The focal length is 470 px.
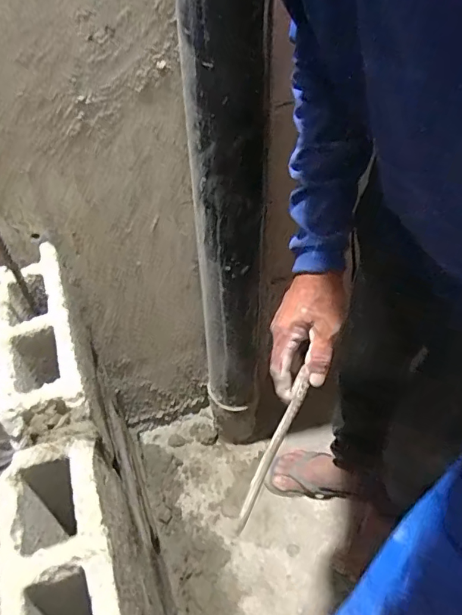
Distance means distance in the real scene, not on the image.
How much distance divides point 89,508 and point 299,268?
0.314 metres

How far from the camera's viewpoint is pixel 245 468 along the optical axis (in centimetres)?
116.6

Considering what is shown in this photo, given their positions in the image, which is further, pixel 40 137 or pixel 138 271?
pixel 138 271

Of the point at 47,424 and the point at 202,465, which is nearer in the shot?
the point at 47,424

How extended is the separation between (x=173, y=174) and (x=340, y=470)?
763 millimetres

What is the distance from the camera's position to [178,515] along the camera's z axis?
1.085 m

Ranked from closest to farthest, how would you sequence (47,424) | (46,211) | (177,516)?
(47,424) < (46,211) < (177,516)

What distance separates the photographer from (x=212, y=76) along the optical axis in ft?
1.773

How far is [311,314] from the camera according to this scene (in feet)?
1.518

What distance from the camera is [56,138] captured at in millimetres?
637

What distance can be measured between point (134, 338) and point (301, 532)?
0.575 meters

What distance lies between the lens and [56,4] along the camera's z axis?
1.760ft

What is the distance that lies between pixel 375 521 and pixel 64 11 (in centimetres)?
108.5

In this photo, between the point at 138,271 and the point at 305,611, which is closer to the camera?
the point at 138,271

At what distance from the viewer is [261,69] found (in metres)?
0.547

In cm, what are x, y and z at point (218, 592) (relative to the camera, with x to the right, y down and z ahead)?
(-2.7, 59.7, 98.2)

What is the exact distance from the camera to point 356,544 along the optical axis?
1024 millimetres

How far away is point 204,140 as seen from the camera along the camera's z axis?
59.9cm

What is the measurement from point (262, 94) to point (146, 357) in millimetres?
624

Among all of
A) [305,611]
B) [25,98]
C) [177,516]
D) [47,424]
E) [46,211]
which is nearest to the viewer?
[47,424]

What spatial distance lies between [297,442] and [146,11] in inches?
37.41

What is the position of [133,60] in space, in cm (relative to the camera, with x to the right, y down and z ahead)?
(-12.5, -31.7, 60.1)

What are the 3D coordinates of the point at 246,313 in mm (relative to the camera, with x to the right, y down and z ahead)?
(28, 10, 843)
